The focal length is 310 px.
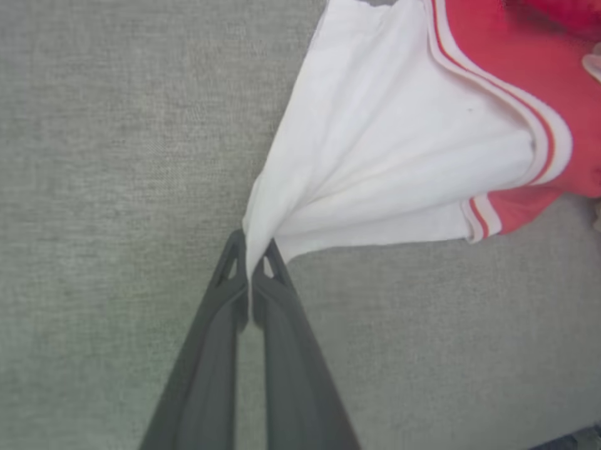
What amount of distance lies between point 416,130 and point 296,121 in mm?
54

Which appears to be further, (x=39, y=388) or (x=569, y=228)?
(x=569, y=228)

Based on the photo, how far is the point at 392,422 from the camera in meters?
0.14

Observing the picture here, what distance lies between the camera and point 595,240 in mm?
170

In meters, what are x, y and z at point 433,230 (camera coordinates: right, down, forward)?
(0.058, 0.002, 0.143)

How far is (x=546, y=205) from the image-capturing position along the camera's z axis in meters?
0.15

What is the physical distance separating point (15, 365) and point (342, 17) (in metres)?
0.19

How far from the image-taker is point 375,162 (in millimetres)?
130

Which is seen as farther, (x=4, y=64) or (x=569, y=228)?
(x=569, y=228)

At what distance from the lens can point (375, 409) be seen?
0.14 meters

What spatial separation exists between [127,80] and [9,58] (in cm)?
4.9

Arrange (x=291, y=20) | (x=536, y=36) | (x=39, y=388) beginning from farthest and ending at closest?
(x=536, y=36), (x=291, y=20), (x=39, y=388)

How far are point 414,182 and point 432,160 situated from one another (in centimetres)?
1.3

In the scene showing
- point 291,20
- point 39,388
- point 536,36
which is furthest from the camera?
point 536,36

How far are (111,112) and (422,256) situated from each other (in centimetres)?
14.4

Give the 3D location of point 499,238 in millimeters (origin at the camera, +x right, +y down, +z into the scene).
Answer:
(93, 6, 153)

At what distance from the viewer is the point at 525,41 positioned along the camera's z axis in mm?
153

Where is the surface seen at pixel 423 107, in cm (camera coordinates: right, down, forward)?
(5.4, -5.2, 14.0)

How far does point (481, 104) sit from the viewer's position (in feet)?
0.48

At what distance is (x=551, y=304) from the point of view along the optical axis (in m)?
0.16

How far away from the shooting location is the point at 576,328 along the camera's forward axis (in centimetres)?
16.7

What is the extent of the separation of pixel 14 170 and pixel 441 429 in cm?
21.4

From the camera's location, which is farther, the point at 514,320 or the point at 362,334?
the point at 514,320
